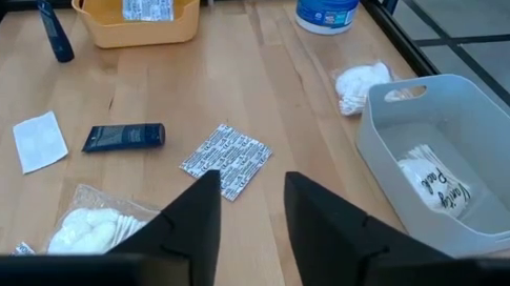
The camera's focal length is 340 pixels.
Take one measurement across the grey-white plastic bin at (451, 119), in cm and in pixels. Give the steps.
Physical size ~ 16.9 cm
Edges: (404, 224), (506, 113)
Apparent size = sqrt((506 - 404)**2 + (224 - 113)**2) = 151 px
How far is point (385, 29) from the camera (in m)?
0.628
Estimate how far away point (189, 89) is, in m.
0.516
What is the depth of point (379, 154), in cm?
39.1
